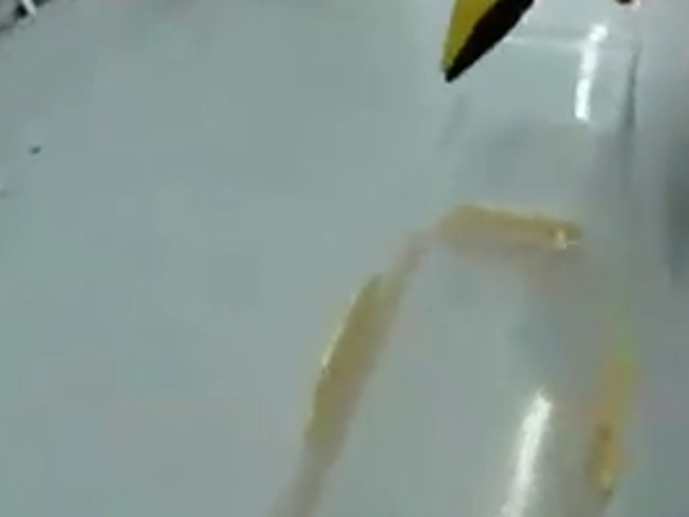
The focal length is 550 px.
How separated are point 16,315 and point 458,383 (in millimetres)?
261

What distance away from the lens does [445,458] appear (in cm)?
18.9

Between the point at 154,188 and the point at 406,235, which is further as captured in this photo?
the point at 154,188

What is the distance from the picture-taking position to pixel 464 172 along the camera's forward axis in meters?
0.296

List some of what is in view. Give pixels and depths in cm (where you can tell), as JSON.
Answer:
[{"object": "clear plastic container", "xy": [464, 435]}, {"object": "white table", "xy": [37, 250], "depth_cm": 33.1}]

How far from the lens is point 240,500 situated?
194 millimetres

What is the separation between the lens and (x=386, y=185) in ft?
0.983

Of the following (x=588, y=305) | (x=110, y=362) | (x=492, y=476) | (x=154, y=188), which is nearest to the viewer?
(x=492, y=476)

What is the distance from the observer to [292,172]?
1.062 ft

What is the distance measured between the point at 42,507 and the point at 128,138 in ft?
0.919

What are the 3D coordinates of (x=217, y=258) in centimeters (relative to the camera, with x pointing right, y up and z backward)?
(-6.7, 0.0, -28.6)

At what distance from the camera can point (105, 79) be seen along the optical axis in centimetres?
50.3

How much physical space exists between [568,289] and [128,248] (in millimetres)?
240

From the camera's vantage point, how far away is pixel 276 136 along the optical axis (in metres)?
0.356

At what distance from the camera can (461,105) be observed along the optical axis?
0.343 metres

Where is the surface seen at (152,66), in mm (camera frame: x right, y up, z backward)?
(-194, 184, -496)

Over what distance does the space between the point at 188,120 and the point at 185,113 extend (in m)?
0.014

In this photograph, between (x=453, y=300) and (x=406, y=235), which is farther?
(x=406, y=235)
